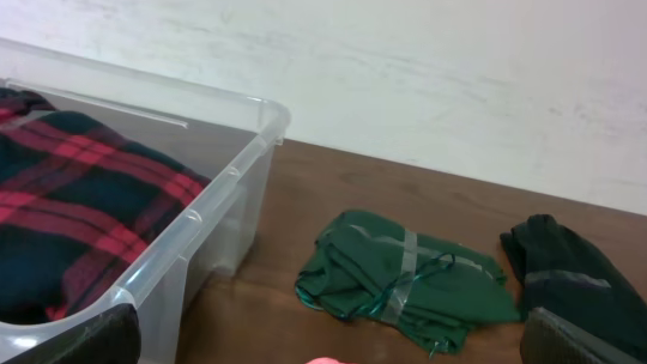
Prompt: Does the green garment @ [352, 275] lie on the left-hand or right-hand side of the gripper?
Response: Right

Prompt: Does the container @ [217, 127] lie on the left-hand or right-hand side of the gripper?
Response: Left

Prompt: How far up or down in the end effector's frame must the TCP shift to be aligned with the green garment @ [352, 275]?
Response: 11.8 cm down

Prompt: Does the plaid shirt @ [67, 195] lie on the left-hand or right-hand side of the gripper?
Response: Left

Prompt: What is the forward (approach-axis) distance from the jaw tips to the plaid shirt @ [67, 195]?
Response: 14.3 cm

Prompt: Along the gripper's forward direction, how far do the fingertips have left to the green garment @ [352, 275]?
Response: 18.8 cm

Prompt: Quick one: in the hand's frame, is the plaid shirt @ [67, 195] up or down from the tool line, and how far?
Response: 2.8 cm down

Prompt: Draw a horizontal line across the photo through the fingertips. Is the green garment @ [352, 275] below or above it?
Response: Above

